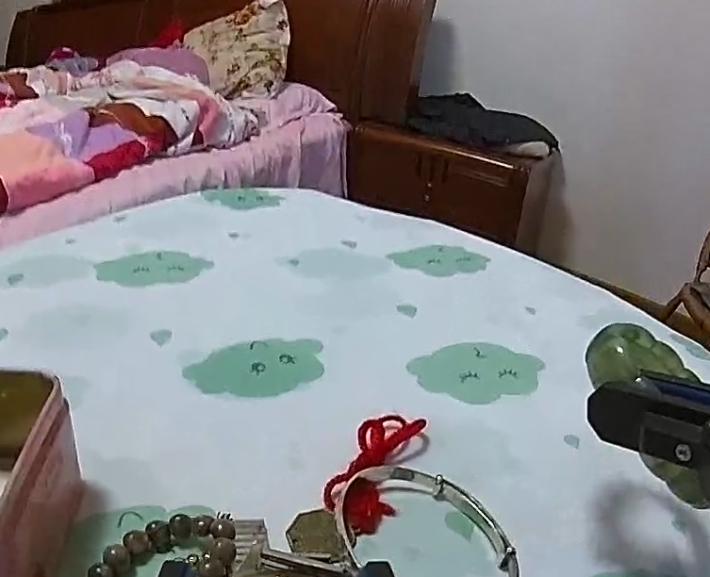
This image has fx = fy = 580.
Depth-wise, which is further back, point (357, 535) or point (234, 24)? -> point (234, 24)
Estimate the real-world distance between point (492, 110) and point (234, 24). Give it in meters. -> 0.8
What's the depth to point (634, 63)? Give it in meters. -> 1.6
